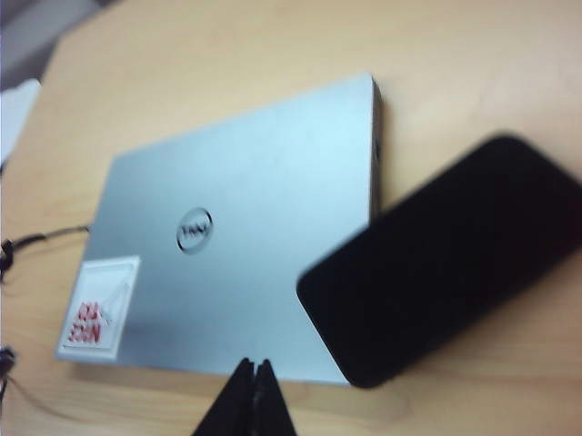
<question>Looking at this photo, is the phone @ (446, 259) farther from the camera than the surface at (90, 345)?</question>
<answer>Nope.</answer>
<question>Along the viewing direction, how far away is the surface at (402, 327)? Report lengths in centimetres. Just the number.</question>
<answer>22</answer>
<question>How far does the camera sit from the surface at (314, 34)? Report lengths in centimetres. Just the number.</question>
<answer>41</answer>
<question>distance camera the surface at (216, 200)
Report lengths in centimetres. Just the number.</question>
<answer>36</answer>
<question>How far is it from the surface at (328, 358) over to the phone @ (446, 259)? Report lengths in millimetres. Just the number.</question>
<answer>90</answer>
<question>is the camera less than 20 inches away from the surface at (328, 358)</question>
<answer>Yep.</answer>
